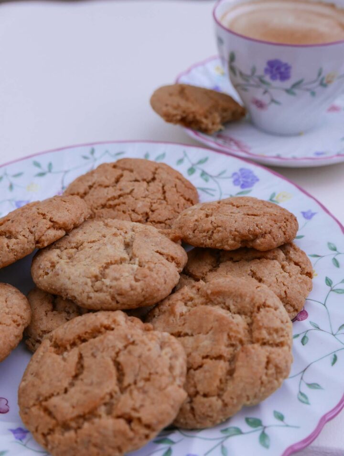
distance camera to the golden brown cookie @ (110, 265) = 30.8 cm
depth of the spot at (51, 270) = 31.2 cm
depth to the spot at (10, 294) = 31.7 cm
